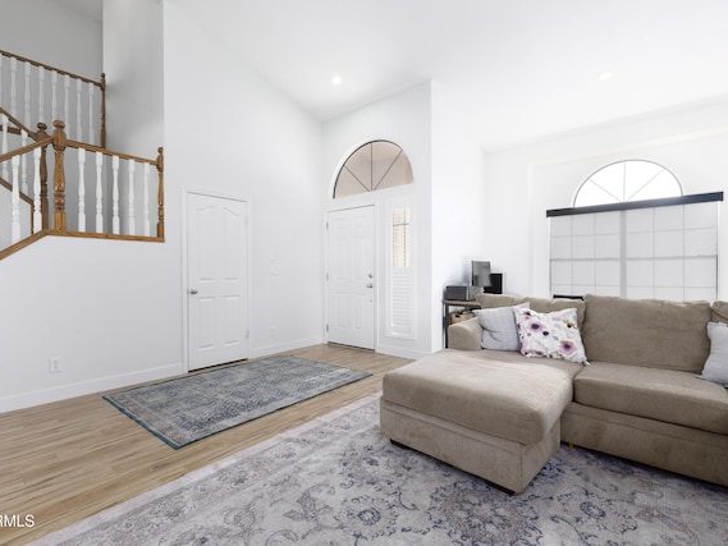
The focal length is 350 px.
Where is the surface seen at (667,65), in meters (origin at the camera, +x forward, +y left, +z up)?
(3.68, -3.06, 2.10)

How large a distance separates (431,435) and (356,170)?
158 inches

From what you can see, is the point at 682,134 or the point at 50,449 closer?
the point at 50,449

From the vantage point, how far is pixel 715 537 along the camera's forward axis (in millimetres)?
1512

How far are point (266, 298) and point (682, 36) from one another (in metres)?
5.05

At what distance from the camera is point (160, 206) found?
12.1 ft

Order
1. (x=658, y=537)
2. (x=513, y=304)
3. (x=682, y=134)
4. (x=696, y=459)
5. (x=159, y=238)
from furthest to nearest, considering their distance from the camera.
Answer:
(x=682, y=134) > (x=159, y=238) > (x=513, y=304) > (x=696, y=459) > (x=658, y=537)

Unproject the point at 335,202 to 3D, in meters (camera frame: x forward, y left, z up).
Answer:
(5.30, 0.43, 1.06)

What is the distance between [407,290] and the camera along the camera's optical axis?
4554mm

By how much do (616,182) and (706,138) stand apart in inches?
37.3

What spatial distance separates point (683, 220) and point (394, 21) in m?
4.17

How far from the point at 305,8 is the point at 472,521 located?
4420 millimetres

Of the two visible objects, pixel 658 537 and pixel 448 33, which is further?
pixel 448 33

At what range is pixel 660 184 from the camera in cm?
466

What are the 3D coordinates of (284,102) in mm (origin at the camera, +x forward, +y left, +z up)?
(4977, 1136, 2417)

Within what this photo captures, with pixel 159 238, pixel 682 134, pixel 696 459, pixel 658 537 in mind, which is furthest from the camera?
pixel 682 134

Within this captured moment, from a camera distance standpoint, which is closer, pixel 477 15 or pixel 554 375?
pixel 554 375

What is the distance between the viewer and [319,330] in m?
5.42

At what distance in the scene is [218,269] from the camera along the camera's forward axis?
417 cm

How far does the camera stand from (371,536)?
1479mm

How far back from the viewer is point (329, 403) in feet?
9.71

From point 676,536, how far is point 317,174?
5.14 metres

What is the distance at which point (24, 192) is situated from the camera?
11.5ft
